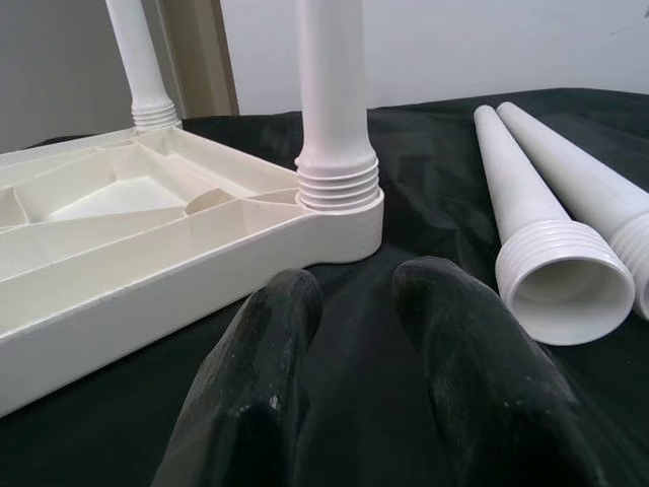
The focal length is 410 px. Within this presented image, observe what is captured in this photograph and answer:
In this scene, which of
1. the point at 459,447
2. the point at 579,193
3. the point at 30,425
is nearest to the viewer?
the point at 459,447

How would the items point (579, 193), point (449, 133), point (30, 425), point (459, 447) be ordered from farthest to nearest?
point (449, 133), point (579, 193), point (30, 425), point (459, 447)

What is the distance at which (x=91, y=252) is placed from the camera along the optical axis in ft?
0.67

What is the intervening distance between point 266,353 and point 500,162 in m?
0.24

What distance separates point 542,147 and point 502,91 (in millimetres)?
279

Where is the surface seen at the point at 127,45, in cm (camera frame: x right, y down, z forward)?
(-19.9, -19.3, 41.2)

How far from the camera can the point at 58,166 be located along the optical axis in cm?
34.9

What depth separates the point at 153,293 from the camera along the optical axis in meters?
0.18

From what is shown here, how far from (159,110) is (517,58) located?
43.3 cm

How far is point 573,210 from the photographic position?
8.95 inches

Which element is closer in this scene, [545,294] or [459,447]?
[459,447]

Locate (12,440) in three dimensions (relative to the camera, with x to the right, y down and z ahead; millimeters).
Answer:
(-110, 72, 144)

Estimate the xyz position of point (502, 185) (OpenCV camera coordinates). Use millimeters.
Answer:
(103, -30, 237)

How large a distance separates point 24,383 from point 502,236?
214 millimetres

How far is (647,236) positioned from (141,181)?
14.35 inches

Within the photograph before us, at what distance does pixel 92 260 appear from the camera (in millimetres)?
203

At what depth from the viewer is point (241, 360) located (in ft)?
0.21

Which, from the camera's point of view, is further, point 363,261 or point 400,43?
point 400,43

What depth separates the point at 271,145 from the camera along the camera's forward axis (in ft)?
1.41

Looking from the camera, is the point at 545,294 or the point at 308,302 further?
the point at 545,294

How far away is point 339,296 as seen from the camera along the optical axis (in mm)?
203

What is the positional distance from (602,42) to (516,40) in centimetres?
10.0

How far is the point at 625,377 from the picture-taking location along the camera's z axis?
0.463 feet
